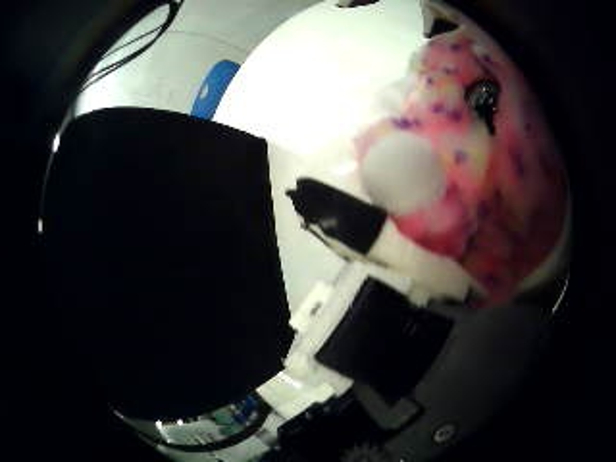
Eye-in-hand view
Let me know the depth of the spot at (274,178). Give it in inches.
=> Its depth is about 5.5 inches.
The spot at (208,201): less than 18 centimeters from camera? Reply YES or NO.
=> YES
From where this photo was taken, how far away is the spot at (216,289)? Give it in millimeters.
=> 91 millimeters or so.
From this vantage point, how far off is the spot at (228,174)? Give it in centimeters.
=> Somewhere near 11.2 centimeters.
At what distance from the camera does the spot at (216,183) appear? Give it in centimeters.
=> The depth is 10.3 centimeters.
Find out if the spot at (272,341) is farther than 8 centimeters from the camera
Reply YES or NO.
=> YES
